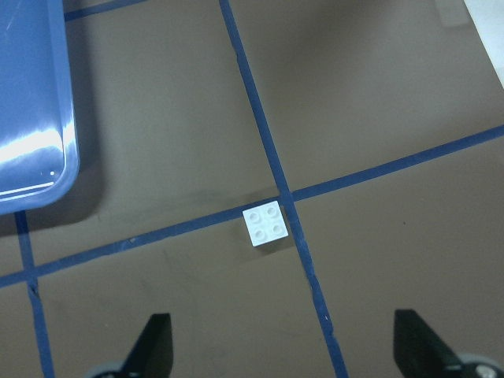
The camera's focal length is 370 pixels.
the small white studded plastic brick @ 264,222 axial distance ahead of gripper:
6 in.
